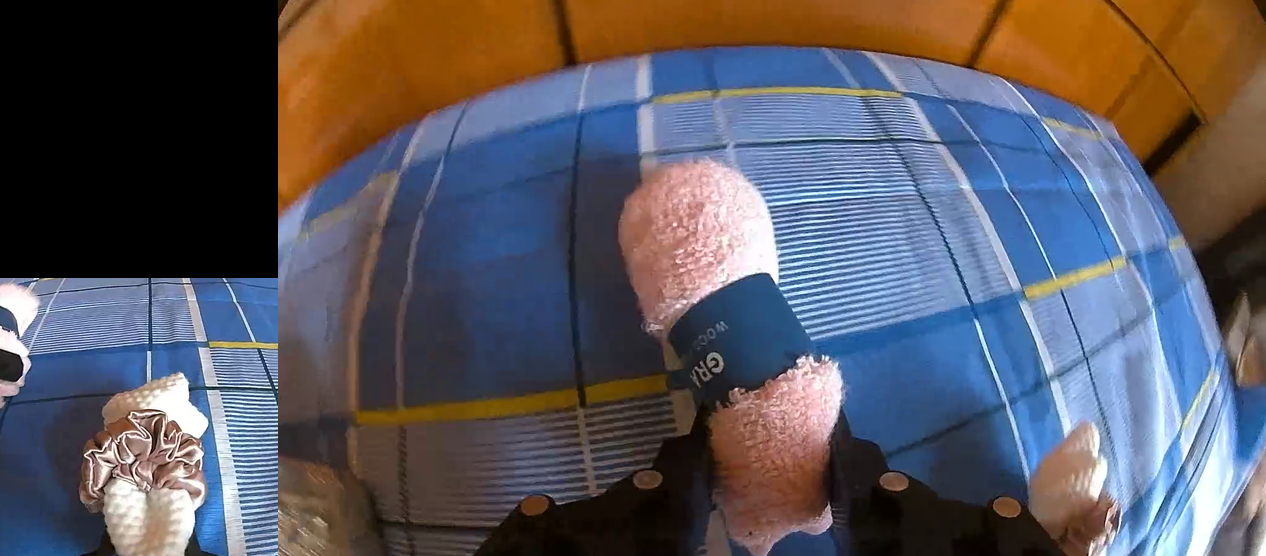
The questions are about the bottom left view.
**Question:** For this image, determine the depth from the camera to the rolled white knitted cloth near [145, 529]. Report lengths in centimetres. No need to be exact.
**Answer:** I'd estimate 10 cm.

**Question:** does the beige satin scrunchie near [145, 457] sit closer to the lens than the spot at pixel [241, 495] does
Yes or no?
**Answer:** yes

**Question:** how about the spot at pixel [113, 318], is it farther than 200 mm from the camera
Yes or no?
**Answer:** yes

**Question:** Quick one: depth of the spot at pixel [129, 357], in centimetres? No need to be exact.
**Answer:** Its depth is about 20 cm.

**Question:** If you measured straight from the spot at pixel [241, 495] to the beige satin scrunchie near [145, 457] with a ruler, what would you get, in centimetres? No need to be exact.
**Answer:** Best guess: 6 cm.

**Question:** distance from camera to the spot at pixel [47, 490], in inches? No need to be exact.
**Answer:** Somewhere near 5 in.

